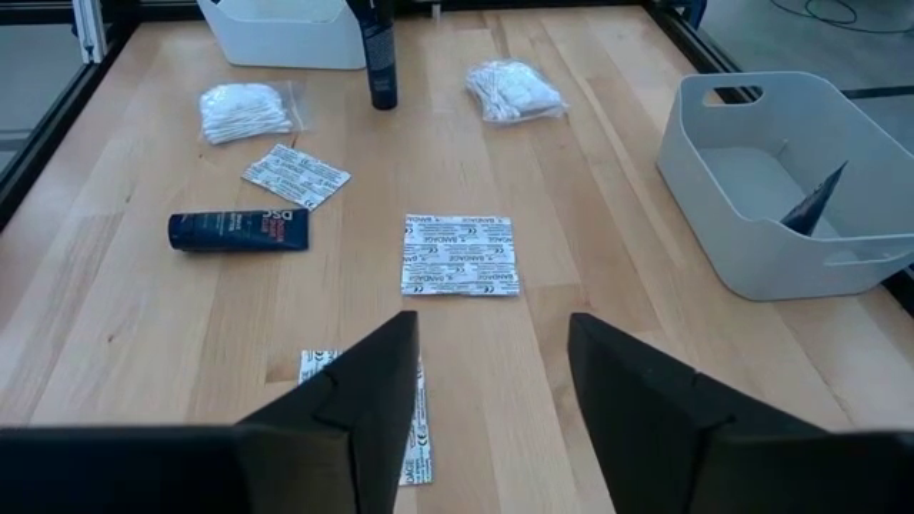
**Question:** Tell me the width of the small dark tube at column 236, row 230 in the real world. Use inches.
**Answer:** 1.3 in.

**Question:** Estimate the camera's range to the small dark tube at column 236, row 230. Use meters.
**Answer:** 0.366 m.

